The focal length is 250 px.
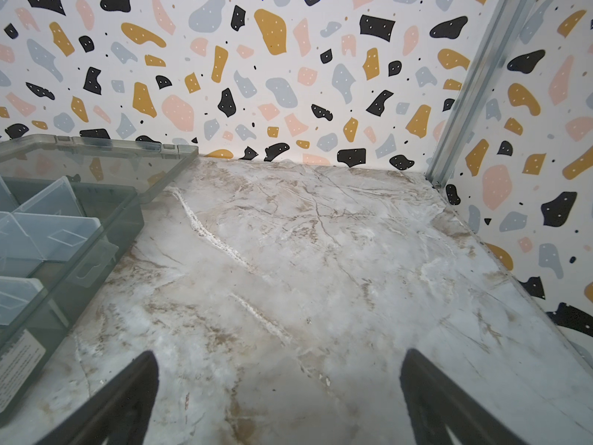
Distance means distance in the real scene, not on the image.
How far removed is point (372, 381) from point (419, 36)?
44.6cm

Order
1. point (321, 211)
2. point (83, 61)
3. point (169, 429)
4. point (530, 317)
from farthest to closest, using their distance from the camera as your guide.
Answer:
1. point (83, 61)
2. point (321, 211)
3. point (530, 317)
4. point (169, 429)

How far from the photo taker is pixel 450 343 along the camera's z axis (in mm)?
219

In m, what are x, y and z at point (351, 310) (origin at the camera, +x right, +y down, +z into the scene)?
(0.049, 0.075, 0.232)

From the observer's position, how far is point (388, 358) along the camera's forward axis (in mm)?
202

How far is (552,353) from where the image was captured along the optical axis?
0.732 ft

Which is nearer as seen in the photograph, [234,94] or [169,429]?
[169,429]

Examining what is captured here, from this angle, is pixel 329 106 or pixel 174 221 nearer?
pixel 174 221

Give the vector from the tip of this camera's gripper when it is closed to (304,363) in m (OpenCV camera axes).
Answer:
(0.013, 0.050, 0.097)

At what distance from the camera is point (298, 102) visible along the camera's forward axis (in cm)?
43.8

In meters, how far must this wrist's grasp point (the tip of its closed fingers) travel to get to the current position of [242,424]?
0.098

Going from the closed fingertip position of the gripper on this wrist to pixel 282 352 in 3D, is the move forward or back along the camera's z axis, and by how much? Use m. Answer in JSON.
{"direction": "forward", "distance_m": 0.101}

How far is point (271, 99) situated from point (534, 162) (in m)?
0.385

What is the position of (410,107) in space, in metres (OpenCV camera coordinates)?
(0.197, -0.188, 0.449)

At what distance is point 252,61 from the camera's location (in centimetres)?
40.0

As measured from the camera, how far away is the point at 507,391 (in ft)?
0.639

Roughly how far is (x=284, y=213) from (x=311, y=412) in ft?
0.708

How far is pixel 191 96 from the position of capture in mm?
425

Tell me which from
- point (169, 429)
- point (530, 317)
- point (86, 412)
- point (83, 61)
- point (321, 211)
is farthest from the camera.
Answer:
point (83, 61)

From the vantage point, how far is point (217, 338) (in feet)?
0.645

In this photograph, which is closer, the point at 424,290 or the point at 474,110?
the point at 424,290

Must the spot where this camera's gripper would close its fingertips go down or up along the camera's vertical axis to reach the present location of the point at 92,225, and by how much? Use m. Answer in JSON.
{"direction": "up", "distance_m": 0.048}

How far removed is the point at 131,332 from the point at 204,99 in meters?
0.373

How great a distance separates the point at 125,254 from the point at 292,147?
332 mm

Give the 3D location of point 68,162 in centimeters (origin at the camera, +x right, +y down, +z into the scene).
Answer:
(-36.2, -8.9, 37.1)

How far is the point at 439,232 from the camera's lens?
1.111ft
